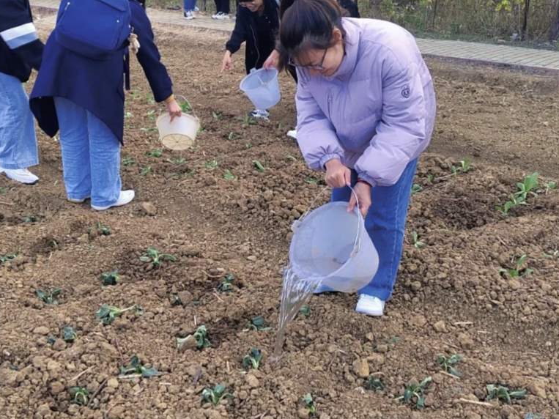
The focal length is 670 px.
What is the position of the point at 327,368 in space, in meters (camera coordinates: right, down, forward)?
(0.19, 0.64, 2.70)

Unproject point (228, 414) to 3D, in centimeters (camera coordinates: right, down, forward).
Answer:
(-19, 74, 244)

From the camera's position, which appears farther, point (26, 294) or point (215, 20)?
point (215, 20)

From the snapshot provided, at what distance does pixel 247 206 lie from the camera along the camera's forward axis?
406 centimetres

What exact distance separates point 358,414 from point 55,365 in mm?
1185

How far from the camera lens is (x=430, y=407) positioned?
8.18ft

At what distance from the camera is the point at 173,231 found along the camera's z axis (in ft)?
12.4

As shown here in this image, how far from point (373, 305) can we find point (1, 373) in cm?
155

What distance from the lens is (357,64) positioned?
7.84 feet

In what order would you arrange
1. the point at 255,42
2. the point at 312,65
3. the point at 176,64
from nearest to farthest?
1. the point at 312,65
2. the point at 255,42
3. the point at 176,64

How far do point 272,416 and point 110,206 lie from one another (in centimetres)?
206

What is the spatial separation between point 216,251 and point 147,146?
178 centimetres

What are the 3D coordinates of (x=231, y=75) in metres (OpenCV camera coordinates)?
(-0.50, -1.41, 7.14)

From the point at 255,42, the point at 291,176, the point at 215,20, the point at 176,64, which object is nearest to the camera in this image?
the point at 291,176

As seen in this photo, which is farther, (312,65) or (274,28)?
(274,28)

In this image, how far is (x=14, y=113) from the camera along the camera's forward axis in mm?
4169

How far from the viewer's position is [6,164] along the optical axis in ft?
14.3

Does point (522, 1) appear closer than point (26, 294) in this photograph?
No

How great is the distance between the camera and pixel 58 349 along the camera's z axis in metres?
2.74

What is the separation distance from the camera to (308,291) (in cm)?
256

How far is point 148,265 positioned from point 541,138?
3318 mm

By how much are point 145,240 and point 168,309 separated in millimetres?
683

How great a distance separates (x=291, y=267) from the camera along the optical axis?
2.60 m
